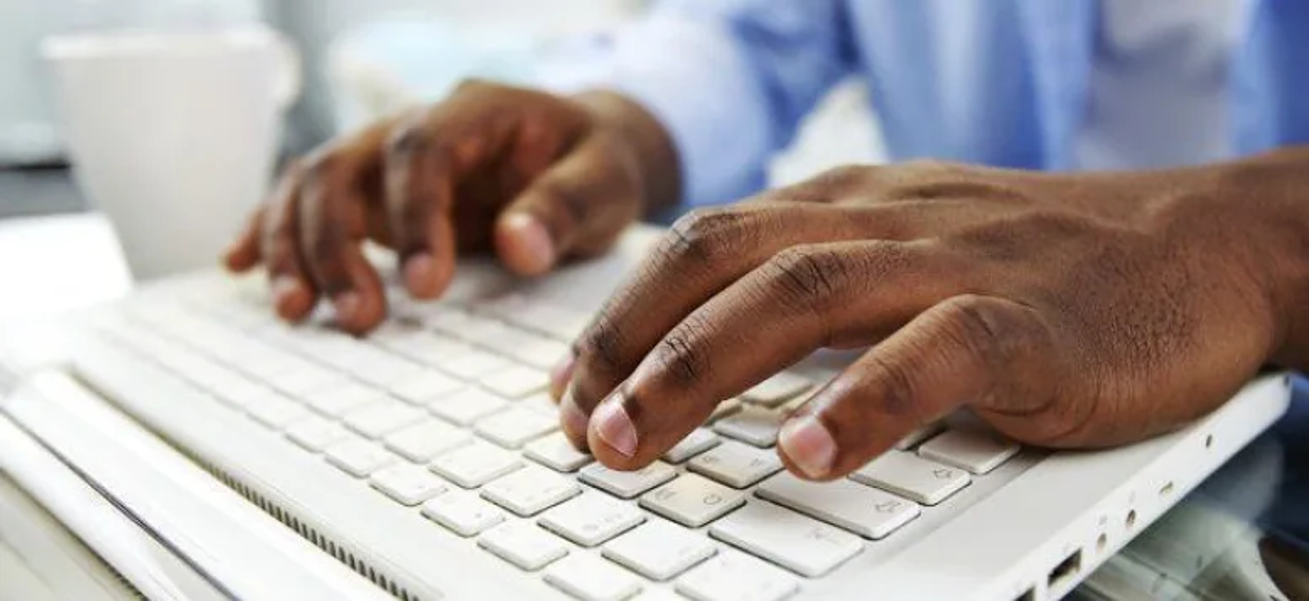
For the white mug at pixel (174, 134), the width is 0.09 meters.
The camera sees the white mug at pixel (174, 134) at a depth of 0.77 meters.
